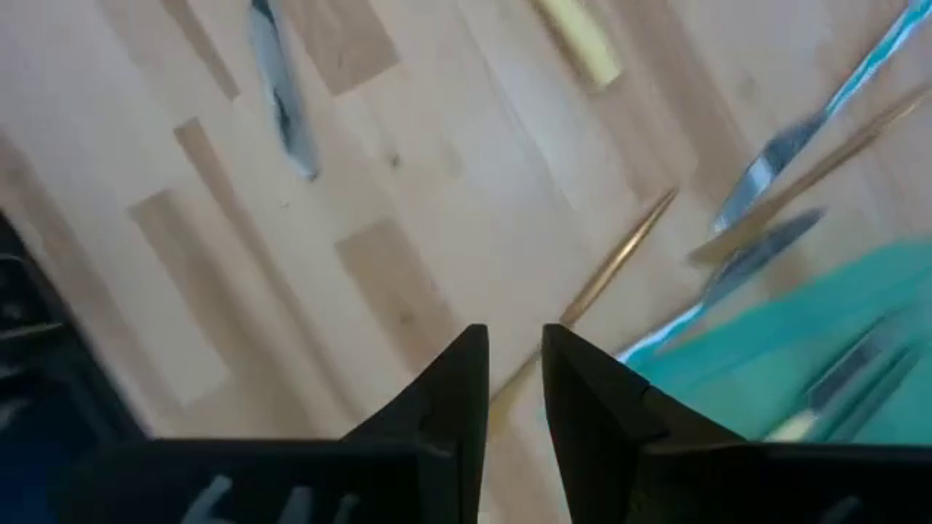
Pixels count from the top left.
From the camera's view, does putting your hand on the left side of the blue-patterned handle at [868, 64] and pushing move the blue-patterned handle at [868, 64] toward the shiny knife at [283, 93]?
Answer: no
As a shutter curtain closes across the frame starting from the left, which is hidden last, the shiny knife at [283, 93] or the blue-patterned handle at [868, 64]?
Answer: the blue-patterned handle
